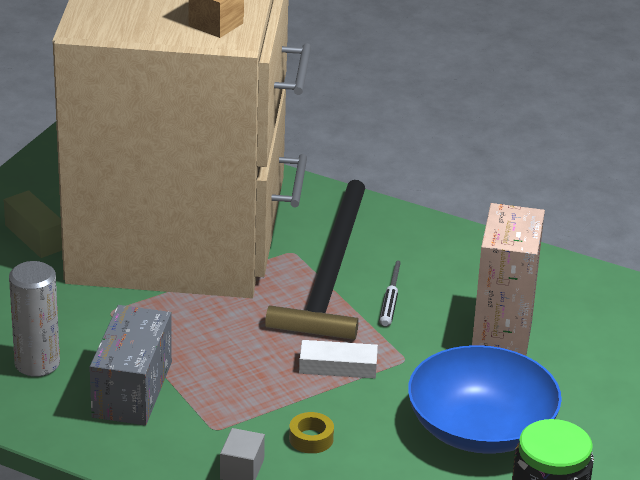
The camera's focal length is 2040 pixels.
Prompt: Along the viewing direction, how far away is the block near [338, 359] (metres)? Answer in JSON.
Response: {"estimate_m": 2.40}

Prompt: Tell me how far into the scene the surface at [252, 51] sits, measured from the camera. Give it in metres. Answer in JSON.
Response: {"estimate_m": 2.35}

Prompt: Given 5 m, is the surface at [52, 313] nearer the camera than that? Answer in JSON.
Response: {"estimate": true}

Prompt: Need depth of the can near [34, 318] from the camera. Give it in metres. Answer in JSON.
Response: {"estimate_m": 2.33}

